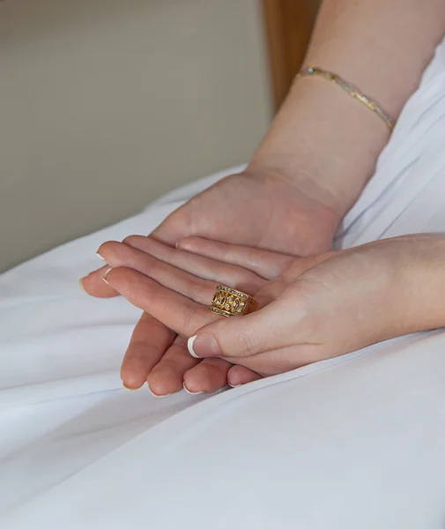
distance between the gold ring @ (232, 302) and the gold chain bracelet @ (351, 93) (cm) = 18.8
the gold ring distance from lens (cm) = 48.3
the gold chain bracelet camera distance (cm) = 61.3
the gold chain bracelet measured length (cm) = 6.1
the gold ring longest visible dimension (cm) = 2.1
